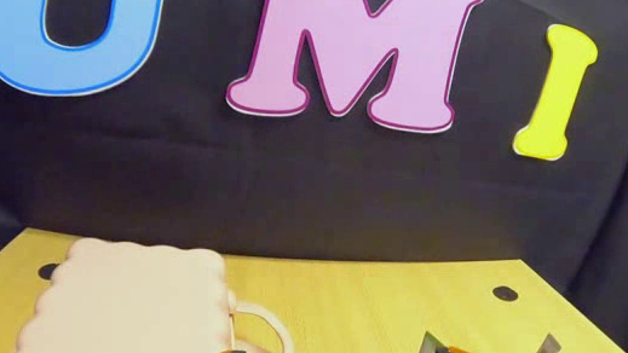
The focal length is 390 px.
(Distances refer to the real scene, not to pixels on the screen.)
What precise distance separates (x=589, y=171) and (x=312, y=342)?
29.38 inches

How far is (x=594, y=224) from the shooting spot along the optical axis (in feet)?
2.708

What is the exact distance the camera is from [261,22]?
510mm

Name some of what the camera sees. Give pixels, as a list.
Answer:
- suitcase [120, 334]

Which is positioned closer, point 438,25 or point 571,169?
point 438,25

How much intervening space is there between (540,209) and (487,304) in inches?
11.58

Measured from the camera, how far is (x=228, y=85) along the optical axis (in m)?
0.549

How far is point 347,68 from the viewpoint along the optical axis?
56.5 centimetres

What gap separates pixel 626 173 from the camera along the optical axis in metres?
0.770

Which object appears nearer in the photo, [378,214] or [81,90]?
[81,90]

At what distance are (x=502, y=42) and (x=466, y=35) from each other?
0.078m

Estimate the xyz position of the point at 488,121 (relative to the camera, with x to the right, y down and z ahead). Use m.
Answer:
(0.314, -0.114, 0.643)

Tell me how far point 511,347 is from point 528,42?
603 millimetres

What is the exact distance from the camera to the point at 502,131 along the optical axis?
0.657 m

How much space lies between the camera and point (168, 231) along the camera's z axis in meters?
0.654

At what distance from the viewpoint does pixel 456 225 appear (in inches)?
29.07

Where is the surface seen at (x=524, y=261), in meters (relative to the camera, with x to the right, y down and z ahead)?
(0.514, 0.240, 0.830)
